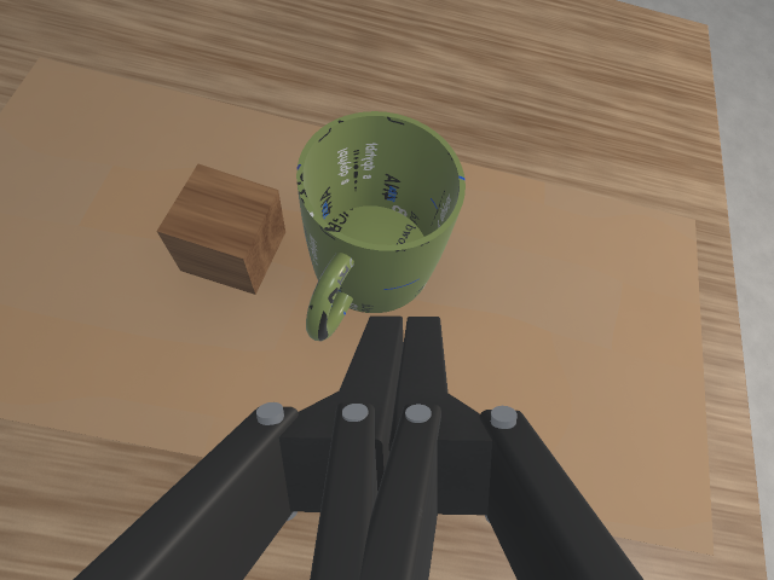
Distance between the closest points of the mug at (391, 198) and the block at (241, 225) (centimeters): 1.6
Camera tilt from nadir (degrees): 25
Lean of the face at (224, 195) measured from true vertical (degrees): 90
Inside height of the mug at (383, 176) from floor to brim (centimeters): 7.8
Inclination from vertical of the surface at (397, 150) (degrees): 1
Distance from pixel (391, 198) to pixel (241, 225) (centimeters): 9.5
